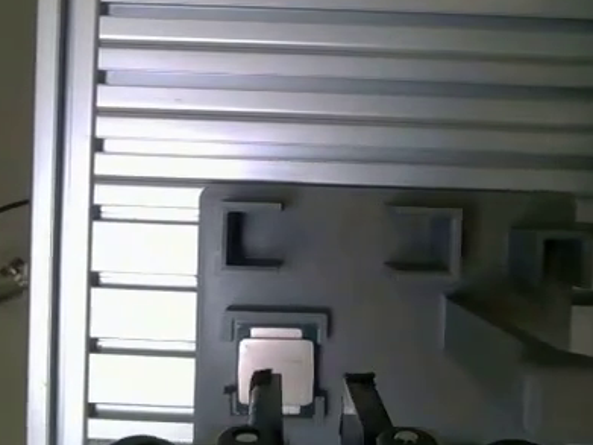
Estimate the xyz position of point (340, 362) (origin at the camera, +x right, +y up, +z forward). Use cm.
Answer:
(2.5, -8.1, 35.1)

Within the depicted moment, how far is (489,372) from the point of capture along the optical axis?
27.6cm

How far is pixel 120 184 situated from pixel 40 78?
0.078 m

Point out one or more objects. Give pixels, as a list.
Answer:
- cpu [279,369]

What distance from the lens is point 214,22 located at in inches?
13.66

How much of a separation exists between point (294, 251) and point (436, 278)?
8.1 centimetres

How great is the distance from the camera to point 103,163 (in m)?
0.348

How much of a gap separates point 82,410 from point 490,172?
281mm

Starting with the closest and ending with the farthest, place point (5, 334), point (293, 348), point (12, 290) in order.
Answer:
point (293, 348)
point (12, 290)
point (5, 334)

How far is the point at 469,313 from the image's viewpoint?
0.312 meters

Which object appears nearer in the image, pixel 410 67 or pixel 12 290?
pixel 410 67

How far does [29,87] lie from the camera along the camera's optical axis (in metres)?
1.143

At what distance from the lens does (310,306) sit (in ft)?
1.145

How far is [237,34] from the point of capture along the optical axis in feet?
1.141

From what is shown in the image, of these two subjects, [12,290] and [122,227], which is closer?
[122,227]

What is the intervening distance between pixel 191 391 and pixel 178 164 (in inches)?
5.29

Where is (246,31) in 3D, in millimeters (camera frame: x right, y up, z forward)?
(-29, 112, 348)

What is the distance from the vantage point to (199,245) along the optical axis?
347 millimetres
